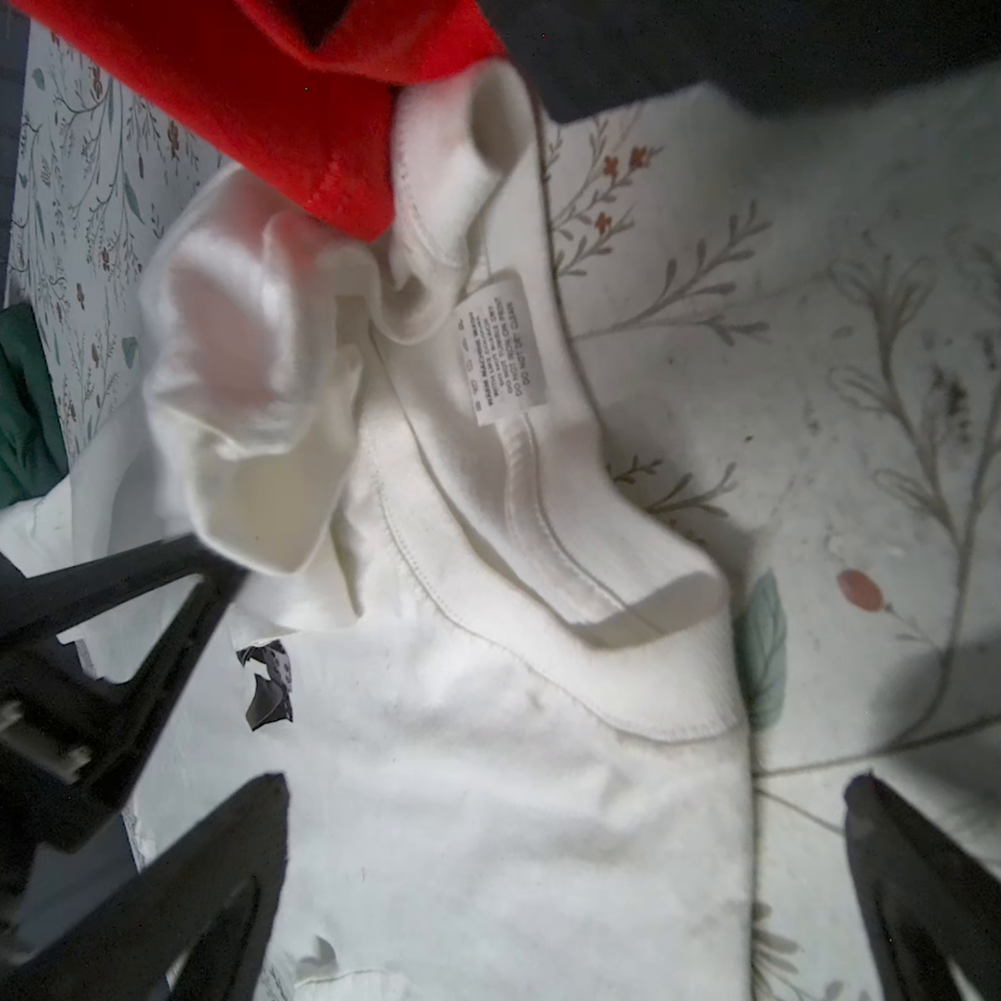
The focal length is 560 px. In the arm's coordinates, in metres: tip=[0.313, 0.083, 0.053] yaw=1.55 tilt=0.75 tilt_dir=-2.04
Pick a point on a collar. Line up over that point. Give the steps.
Collar: at (508, 485)
Where the gripper would land: (656, 724)
Offset right in the picture: about -0.047 m
Offset up in the picture: about 0.042 m
Picture right, in the arm's axes = (cos(yaw), sin(yaw)) = (cos(1.55), sin(1.55)) = (0.021, 1.000)
Picture up, in the arm's axes = (-sin(yaw), cos(yaw)) = (-1.000, 0.021)
Move = offset right * picture right + offset up * picture up = -0.047 * (0.021, 1.000) + 0.042 * (-1.000, 0.021) = (-0.043, -0.046) m
Goal = tip + move = (0.313, 0.083) + (-0.043, -0.046) = (0.270, 0.037) m
Distance to move = sqrt((-0.043)^2 + (-0.046)^2) = 0.063 m
Lined up before the move (within 0.02 m)? 0.063 >= 0.02, so no
